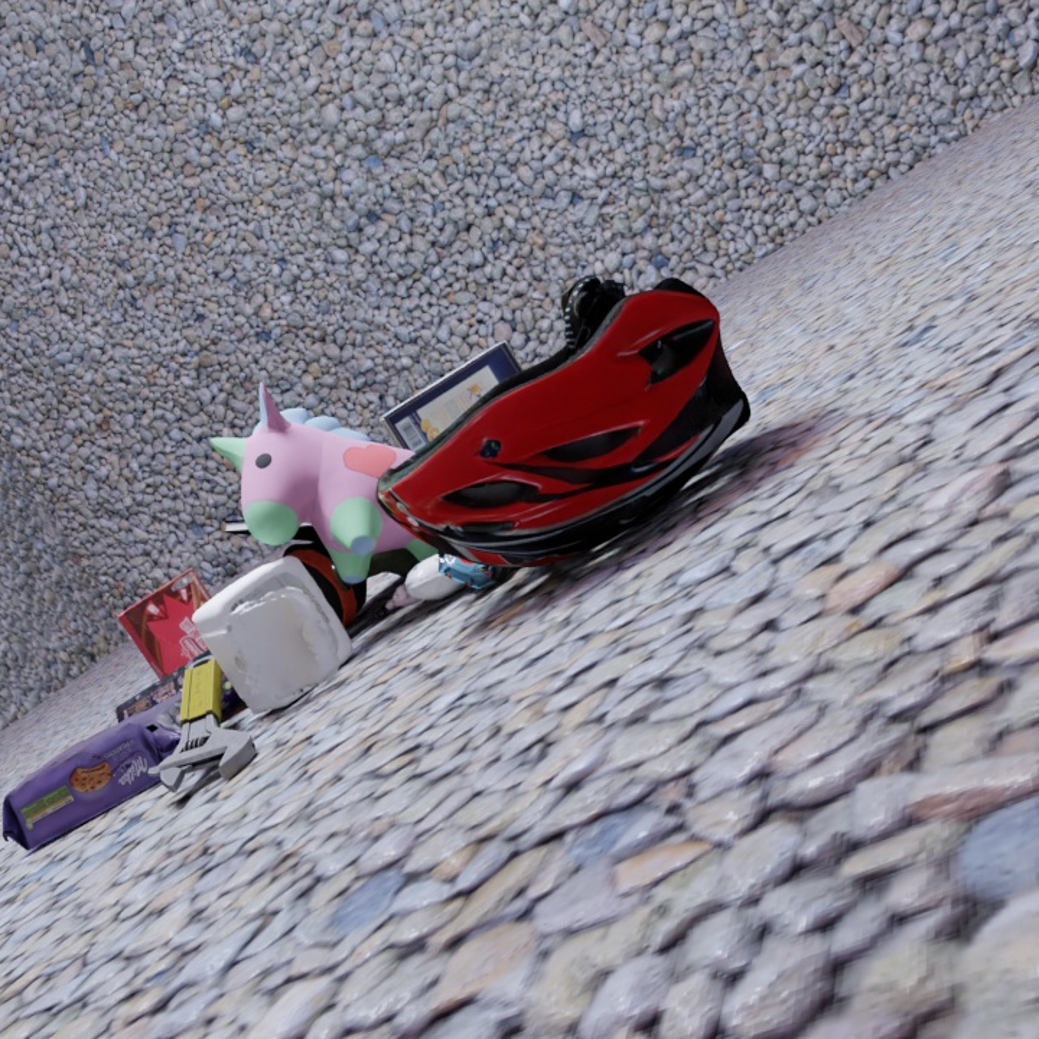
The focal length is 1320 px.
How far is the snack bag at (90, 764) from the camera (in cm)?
116.7
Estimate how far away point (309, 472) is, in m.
1.094
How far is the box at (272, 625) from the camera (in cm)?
107.9
